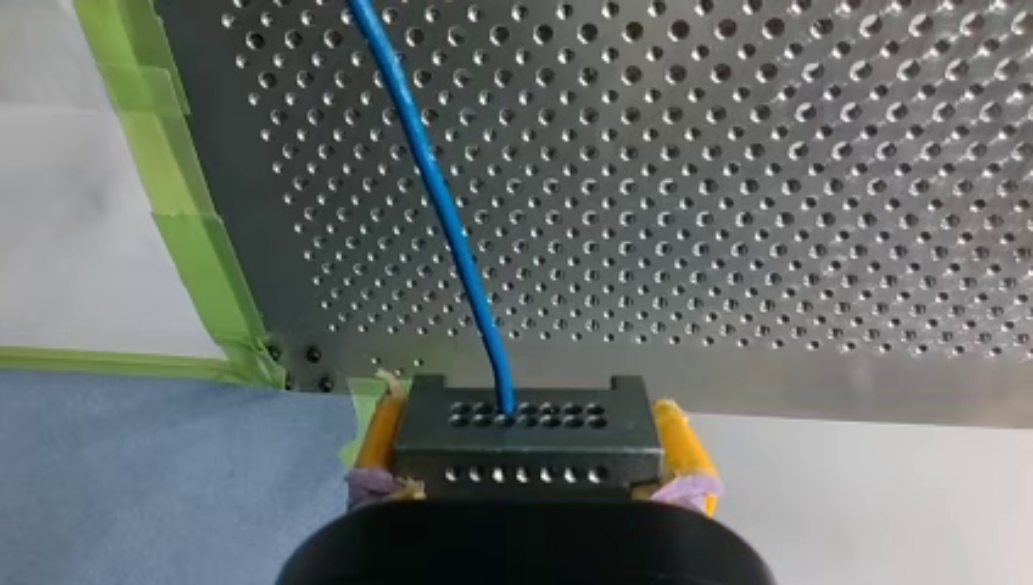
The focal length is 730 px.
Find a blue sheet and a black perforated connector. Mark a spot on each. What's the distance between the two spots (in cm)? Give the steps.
Blue sheet: pixel (149, 488), depth ≈ 65.6 cm
Black perforated connector: pixel (529, 454), depth ≈ 11.1 cm
Difference across the image ≈ 35.7 cm
Depth difference = 65.6 - 11.1 = 54.5 cm
Total distance = sqrt(difference across the image^2 + depth difference^2) = sqrt(35.7^2 + 54.5^2) = 65.2 cm
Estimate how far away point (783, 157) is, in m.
0.360
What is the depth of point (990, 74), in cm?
32.0
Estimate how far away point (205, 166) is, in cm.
41.1
